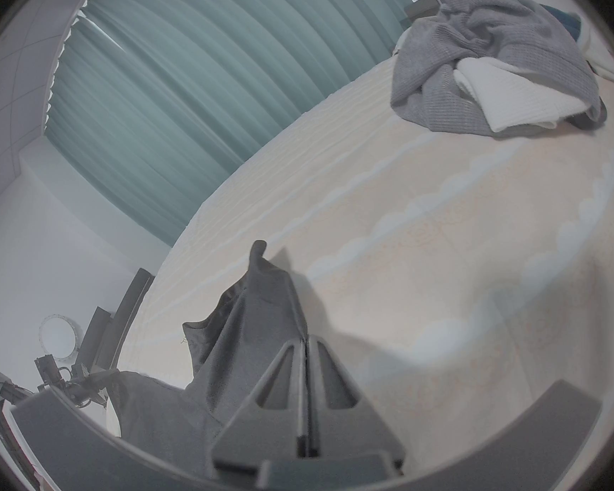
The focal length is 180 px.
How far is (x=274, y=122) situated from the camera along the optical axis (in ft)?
3.679

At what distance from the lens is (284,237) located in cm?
20.2

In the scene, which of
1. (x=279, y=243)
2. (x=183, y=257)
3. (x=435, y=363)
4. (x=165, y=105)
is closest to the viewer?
(x=435, y=363)

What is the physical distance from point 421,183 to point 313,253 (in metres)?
0.105

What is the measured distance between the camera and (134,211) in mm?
1606

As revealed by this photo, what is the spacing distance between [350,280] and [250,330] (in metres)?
0.087

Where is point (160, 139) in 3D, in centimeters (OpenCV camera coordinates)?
(-120.1, -87.6, 111.0)

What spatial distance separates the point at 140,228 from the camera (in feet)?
5.771

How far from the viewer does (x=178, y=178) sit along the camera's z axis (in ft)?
4.564

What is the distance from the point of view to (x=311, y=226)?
7.20 inches

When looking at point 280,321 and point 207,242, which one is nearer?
point 280,321

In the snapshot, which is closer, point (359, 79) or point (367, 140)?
point (367, 140)

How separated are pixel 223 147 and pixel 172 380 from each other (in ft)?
4.875

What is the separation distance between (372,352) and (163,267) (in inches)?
39.17

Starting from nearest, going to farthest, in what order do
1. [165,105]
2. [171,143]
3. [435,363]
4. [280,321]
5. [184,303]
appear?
[435,363] → [280,321] → [184,303] → [165,105] → [171,143]

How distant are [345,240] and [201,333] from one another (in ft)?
0.497

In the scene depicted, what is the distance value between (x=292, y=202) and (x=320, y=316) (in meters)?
0.166

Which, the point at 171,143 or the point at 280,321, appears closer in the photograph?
the point at 280,321

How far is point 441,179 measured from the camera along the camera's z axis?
114 millimetres

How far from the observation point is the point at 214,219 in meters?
0.528

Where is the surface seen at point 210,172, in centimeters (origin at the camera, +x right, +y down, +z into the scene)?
(-81.6, -62.1, 138.0)

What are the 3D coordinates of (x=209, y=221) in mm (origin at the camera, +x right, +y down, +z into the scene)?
(-329, -80, 569)

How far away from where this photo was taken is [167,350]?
0.230 m
